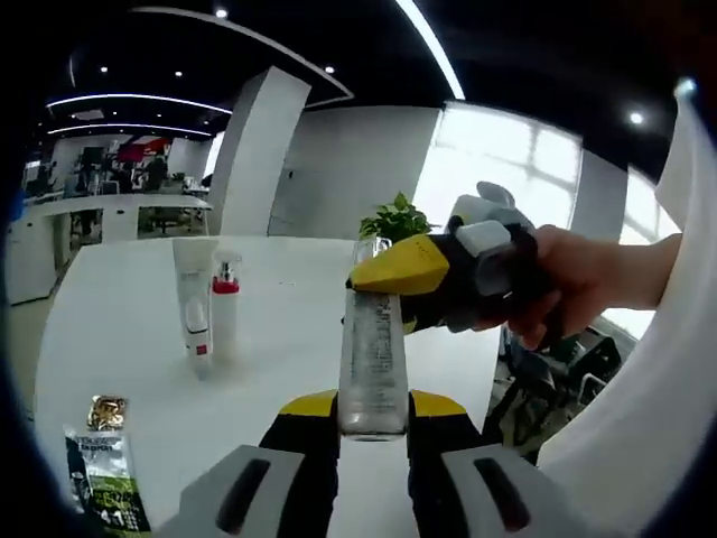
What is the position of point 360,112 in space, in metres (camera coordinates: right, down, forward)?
(-0.128, -2.389, 2.674)

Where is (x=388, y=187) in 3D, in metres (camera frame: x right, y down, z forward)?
(0.221, -1.126, 2.612)

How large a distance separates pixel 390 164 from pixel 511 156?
1.425 m

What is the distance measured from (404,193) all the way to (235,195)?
1.931 meters

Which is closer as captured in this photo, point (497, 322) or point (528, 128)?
point (497, 322)

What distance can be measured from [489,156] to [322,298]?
247.5 centimetres

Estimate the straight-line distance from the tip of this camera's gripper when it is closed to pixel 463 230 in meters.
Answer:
0.099

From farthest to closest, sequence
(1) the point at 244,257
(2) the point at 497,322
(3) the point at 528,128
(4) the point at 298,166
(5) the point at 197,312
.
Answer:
(4) the point at 298,166 → (3) the point at 528,128 → (1) the point at 244,257 → (5) the point at 197,312 → (2) the point at 497,322

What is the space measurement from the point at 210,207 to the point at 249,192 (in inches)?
24.57

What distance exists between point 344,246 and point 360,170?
5.784ft

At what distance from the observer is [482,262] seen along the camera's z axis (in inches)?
4.67

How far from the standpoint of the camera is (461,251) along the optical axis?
0.400 ft

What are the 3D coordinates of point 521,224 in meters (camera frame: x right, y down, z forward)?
(0.127, -0.049, 0.164)

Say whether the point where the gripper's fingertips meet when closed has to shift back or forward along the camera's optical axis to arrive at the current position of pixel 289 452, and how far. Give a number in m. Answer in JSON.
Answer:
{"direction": "back", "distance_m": 0.064}

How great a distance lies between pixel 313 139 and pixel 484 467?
384.3 cm

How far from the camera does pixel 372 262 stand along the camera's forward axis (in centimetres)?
11.5

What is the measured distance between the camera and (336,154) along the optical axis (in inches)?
113.37

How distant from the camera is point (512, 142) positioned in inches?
74.92

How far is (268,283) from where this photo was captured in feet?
2.038

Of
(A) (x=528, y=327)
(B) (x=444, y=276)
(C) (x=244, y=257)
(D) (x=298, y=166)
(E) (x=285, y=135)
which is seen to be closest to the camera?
(B) (x=444, y=276)

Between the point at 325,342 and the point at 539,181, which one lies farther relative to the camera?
the point at 539,181

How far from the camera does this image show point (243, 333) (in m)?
0.384

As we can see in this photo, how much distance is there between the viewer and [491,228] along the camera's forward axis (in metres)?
0.127

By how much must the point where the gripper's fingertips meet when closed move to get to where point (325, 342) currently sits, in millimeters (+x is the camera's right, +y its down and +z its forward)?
(-83, 64, 323)

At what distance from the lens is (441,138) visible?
228.0 cm

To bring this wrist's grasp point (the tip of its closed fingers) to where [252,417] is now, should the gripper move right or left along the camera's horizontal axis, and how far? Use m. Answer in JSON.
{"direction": "left", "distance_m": 0.142}
